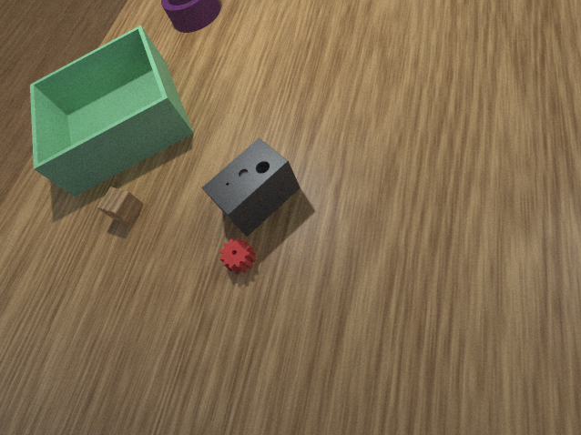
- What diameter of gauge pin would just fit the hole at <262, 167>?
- about 0.7 in
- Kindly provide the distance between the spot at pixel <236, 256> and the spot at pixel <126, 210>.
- about 7.8 in
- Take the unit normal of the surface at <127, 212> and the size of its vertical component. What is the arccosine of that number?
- about 90°
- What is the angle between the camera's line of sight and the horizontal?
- about 59°
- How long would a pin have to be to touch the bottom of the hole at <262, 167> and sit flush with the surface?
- about 0.6 in
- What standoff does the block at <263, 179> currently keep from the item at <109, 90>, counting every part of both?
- about 6.2 in
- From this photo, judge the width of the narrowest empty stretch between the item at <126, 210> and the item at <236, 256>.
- about 6.8 in
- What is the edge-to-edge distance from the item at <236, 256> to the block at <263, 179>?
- about 0.4 in
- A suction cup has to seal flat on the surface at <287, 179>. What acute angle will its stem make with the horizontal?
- about 0°
